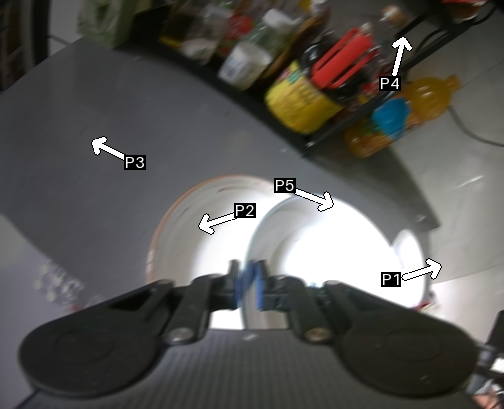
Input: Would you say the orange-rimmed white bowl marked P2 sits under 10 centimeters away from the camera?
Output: no
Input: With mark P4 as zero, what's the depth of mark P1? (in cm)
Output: 53.0 centimeters
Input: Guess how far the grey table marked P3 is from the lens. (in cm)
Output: 20.2 centimeters
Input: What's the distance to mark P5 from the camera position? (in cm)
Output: 20.0 centimeters
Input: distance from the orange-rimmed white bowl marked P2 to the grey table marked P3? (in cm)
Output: 15.2 centimeters
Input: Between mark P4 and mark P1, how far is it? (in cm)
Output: 99.9 centimeters
